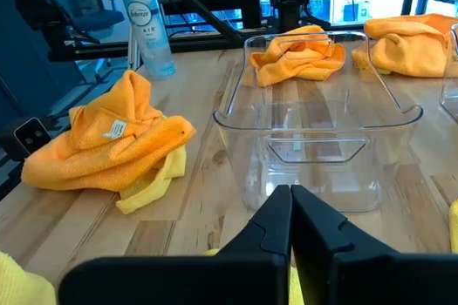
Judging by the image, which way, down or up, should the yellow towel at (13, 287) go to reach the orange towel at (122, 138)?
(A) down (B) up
(B) up
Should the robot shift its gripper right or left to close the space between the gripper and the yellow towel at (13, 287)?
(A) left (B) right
(A) left
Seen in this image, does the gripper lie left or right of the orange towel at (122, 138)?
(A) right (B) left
(A) right
